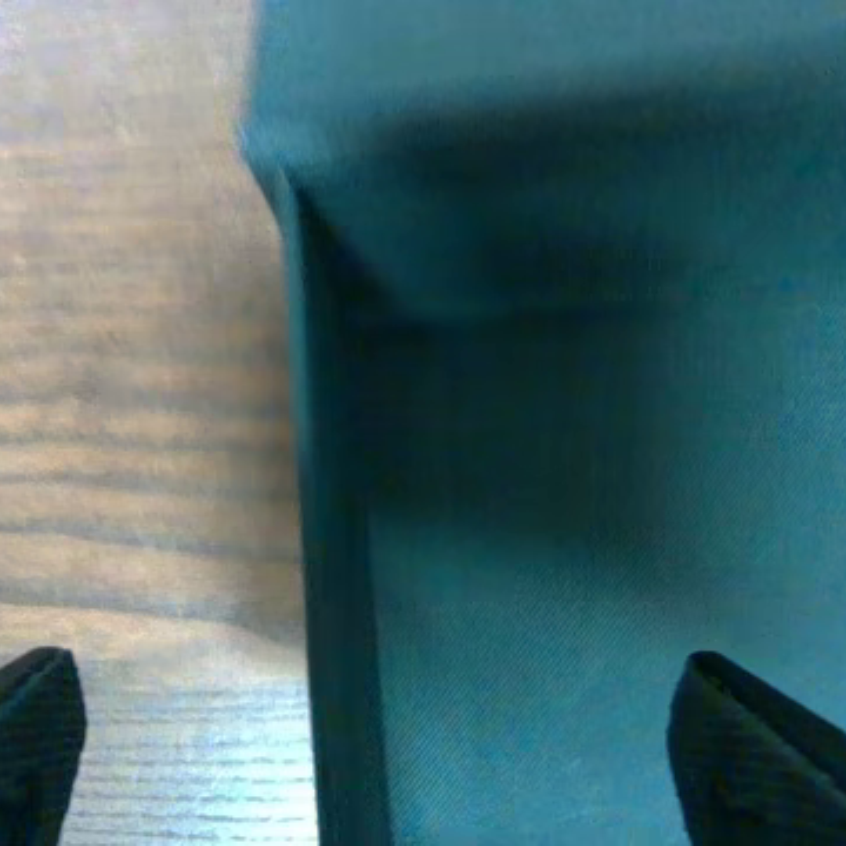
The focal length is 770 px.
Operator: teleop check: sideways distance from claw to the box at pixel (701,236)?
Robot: 64 mm to the right.
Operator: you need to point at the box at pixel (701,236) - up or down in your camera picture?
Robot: Direction: up.
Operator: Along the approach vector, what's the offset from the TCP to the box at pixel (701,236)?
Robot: 76 mm ahead.
